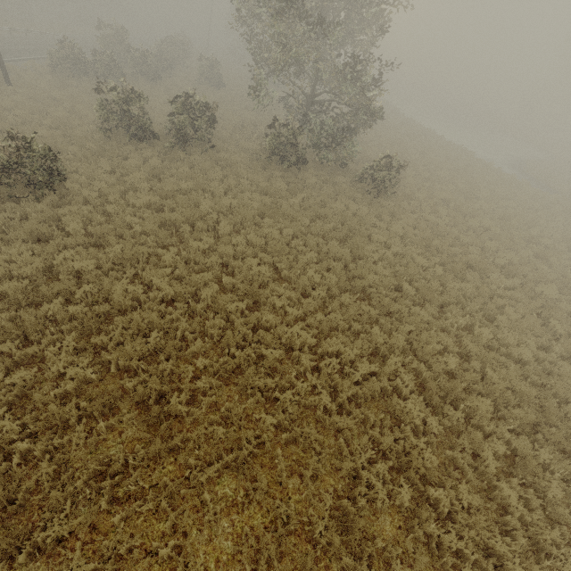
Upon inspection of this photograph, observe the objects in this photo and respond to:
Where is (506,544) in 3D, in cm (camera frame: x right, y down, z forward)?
(423, 496, 546)

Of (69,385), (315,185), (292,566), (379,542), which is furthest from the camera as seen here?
(315,185)

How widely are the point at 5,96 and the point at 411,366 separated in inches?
978

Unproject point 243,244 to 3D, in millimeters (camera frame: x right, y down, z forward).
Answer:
(-1633, -1598, 11000)

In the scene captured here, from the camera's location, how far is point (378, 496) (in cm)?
549

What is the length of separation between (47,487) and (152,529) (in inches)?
75.0

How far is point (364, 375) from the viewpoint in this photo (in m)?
7.68

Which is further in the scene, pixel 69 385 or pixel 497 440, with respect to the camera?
pixel 497 440

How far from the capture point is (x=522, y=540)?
5.50 meters

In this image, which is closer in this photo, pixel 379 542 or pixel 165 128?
pixel 379 542

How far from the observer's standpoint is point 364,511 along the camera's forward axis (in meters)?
5.59

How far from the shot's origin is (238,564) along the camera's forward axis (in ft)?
15.5

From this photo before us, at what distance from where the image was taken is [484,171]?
25500 millimetres

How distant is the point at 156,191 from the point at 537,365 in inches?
634

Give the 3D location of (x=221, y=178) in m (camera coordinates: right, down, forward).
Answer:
(-3.36, -5.62, 15.04)

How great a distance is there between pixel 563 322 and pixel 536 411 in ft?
17.2

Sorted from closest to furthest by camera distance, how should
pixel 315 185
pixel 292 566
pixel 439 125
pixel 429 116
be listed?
pixel 292 566 → pixel 315 185 → pixel 439 125 → pixel 429 116

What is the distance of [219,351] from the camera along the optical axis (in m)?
7.44

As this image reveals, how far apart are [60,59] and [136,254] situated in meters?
23.4

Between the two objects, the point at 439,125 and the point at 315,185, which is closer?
the point at 315,185

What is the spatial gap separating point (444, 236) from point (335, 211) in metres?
5.89

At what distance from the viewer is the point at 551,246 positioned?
52.7ft

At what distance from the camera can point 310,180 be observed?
1611 cm
